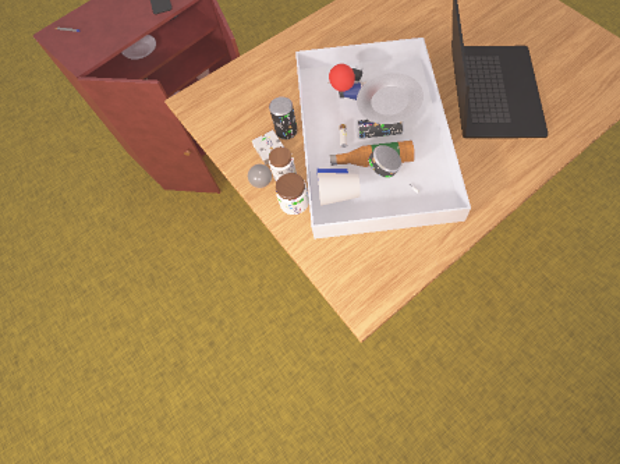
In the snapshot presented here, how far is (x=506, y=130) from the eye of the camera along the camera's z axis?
1264mm

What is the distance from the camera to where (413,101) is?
126.2cm

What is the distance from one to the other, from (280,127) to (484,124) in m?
0.591

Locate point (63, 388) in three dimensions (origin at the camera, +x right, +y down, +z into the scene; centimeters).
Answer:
(-101.7, 64.0, 201.7)

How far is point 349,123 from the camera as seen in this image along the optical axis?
1337mm

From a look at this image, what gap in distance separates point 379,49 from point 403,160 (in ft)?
1.345

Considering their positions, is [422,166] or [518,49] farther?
[518,49]

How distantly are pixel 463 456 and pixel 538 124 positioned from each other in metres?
1.258

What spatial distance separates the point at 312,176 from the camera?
1.276 metres

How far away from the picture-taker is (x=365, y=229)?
1.173 metres

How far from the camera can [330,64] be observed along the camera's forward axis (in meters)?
1.432

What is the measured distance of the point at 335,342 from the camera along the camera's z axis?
1973 millimetres

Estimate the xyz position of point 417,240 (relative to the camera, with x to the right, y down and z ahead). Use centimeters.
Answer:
(28.1, 2.0, 117.2)

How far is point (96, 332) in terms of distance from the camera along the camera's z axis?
2.098 meters

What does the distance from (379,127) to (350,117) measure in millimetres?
121

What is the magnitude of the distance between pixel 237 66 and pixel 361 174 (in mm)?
582

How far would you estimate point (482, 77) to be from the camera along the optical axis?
134.8cm

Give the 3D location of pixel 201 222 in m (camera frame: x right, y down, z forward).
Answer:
(-0.526, -0.053, 2.267)

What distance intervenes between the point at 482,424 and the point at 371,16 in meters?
1.585
